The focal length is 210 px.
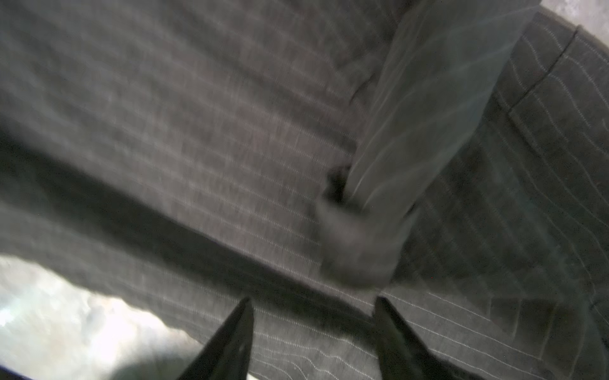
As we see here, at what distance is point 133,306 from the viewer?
0.141 meters

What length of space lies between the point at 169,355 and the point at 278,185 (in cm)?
13.3

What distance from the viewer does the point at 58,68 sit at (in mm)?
121

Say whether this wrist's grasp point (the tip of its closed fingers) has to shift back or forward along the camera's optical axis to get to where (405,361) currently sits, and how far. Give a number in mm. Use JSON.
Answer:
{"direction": "back", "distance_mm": 31}

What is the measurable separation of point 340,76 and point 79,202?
0.174m

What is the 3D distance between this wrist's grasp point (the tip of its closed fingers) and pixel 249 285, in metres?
0.062

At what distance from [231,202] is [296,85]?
7.9 centimetres

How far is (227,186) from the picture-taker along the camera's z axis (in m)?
0.134

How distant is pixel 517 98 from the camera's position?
14.1cm

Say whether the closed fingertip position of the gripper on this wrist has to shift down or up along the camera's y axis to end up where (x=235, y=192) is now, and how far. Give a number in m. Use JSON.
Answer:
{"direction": "up", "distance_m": 0.047}

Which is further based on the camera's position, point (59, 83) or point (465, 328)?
point (465, 328)

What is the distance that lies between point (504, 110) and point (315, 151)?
0.129 m

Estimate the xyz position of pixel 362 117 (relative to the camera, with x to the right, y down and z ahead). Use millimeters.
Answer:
(33, -41, 134)

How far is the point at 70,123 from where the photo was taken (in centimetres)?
12.4

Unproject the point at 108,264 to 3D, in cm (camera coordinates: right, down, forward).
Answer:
(-13.0, 4.7, 13.6)

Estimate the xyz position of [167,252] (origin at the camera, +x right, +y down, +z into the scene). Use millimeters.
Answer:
(-92, 39, 137)

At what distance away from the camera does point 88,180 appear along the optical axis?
0.417ft

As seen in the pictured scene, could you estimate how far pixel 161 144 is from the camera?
12.8cm

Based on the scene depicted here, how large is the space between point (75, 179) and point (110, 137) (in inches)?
1.25

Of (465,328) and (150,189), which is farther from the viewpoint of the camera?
(465,328)

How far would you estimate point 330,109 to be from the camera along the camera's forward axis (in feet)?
0.434

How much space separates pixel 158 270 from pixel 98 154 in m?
0.075

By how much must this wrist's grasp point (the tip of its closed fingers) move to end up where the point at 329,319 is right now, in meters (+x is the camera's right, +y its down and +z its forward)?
(0.014, 0.034, 0.050)

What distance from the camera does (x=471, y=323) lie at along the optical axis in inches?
6.12
